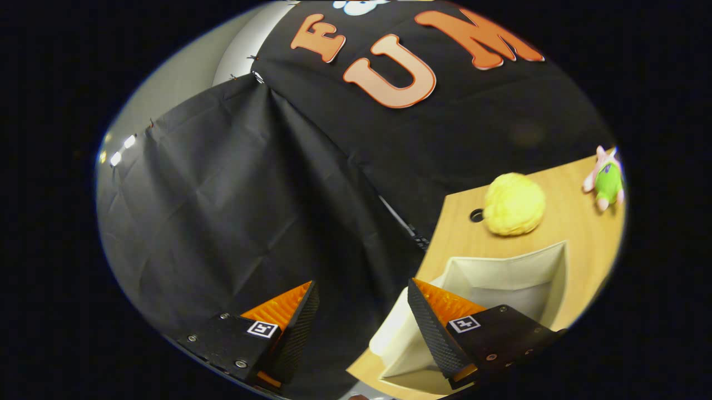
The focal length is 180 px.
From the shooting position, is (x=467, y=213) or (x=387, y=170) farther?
(x=387, y=170)

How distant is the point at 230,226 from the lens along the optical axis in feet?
1.69

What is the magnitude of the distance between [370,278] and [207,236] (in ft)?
2.26

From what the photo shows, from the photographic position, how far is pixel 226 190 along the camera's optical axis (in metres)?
0.53

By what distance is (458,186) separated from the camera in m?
0.68

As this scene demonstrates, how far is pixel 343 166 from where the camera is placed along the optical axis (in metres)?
0.73

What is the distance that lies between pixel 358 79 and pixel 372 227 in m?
0.69

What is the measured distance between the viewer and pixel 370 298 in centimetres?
71.3

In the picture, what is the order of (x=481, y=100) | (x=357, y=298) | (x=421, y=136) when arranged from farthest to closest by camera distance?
1. (x=357, y=298)
2. (x=421, y=136)
3. (x=481, y=100)

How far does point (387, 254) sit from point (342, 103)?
76.2 cm

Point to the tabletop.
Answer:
(578, 221)

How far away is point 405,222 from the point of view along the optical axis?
86.2 centimetres

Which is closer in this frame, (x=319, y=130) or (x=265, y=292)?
(x=265, y=292)

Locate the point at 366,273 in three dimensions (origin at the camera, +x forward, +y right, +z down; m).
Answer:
(0.732, 0.021, 0.323)

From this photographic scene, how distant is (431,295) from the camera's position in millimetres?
108

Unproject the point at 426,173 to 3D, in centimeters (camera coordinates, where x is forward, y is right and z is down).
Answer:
(71.9, 27.5, -16.4)

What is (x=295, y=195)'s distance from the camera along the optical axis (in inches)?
25.93

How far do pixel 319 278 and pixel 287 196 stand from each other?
1.223 ft
